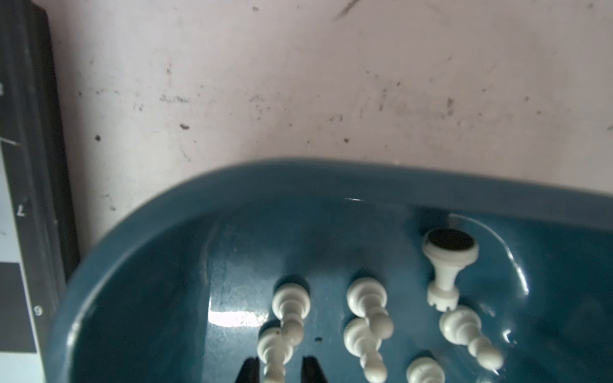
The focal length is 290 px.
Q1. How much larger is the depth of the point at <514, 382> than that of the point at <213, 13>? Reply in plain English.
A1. About 3.0 cm further away.

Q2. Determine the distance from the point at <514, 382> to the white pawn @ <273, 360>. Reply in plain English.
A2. Approximately 10.5 cm.

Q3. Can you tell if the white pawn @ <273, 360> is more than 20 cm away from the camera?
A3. No

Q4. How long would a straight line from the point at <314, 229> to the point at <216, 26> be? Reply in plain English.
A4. That's roughly 7.8 cm.

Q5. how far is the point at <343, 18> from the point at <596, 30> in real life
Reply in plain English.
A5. Best guess: 8.8 cm.

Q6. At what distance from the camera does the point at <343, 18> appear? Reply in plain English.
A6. It's 10.5 cm away.

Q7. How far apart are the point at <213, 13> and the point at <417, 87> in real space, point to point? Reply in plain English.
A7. Just about 7.6 cm.

